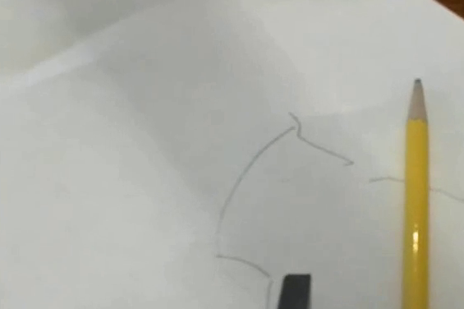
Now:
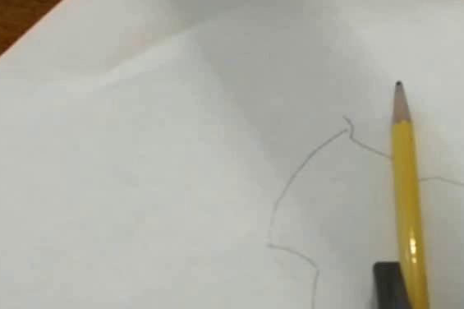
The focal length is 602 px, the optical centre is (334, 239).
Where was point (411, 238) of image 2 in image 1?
moved
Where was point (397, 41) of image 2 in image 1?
out of view
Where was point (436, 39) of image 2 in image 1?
out of view
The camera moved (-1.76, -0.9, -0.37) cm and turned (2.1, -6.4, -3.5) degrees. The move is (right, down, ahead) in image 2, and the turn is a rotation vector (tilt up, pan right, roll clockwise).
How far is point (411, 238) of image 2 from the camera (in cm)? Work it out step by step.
In image 1: it moved, so can't triangulate
Depth by eye ≈ 18.8 cm
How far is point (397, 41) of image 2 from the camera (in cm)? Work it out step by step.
In image 1: out of view, so can't triangulate
Depth by eye ≈ 22.1 cm
